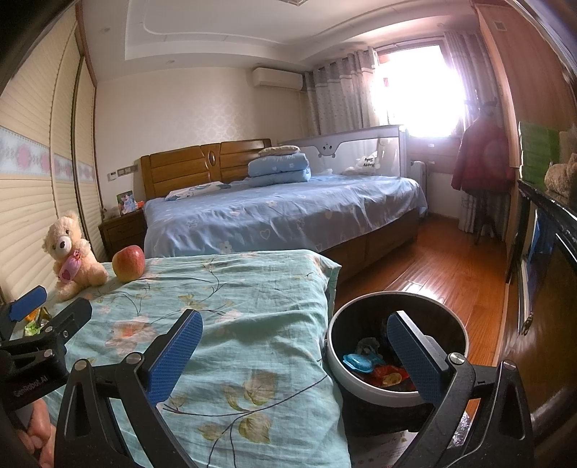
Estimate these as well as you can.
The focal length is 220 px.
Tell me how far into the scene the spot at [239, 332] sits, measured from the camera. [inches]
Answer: 10.2 in
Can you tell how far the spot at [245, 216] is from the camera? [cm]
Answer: 73.9 cm
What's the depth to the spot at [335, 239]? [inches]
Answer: 37.6 in
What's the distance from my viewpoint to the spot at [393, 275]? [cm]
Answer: 121.8 cm
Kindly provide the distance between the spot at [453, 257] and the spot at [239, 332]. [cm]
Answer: 162.6 cm
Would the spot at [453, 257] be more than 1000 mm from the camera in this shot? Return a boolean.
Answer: true
